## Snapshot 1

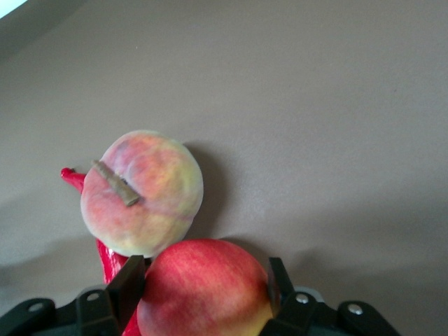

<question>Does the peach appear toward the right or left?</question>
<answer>left</answer>
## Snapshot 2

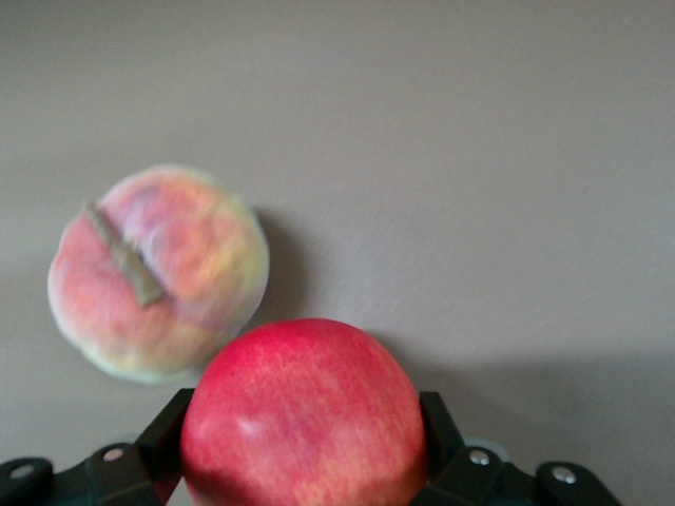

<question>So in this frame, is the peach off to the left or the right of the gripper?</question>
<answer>left</answer>
